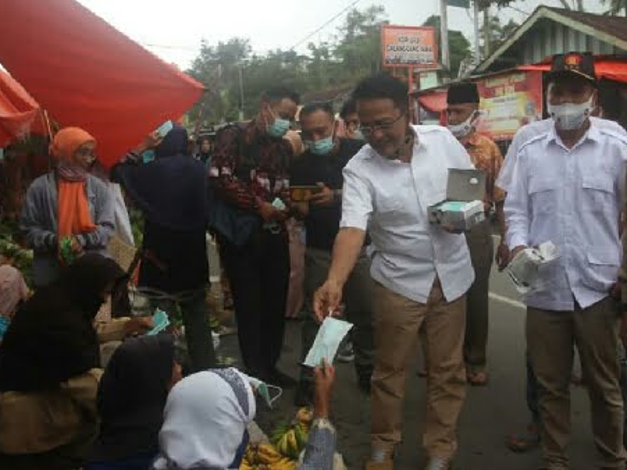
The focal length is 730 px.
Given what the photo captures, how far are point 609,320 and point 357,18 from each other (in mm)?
68979

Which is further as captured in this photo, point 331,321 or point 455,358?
point 455,358

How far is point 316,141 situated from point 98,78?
4.69 ft

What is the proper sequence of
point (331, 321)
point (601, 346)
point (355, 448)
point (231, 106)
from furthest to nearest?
1. point (231, 106)
2. point (355, 448)
3. point (601, 346)
4. point (331, 321)

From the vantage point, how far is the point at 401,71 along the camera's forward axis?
1199 inches

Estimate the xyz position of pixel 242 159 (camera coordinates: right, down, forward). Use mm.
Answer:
(-468, -502, 4882)

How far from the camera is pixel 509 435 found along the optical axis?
4119mm

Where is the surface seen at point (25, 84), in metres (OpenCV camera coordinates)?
(-1.71, -0.90, 4.45)

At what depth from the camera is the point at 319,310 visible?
3125 millimetres

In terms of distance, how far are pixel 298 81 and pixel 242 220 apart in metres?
56.2

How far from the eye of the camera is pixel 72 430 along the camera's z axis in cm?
372

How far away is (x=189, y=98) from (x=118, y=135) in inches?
23.1

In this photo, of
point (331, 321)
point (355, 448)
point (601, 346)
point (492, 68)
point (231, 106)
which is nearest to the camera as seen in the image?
point (331, 321)

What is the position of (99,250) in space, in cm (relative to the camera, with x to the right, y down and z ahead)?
(-144, 11, 501)

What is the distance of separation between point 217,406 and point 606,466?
207 cm

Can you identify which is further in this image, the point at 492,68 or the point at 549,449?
the point at 492,68

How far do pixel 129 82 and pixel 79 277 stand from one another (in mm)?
1165

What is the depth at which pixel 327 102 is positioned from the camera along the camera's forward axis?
515cm

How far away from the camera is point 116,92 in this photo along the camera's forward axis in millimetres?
4317

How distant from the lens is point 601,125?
11.2ft

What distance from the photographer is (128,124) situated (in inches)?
174

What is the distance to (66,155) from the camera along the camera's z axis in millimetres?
4892

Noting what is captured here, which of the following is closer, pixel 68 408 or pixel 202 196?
pixel 68 408
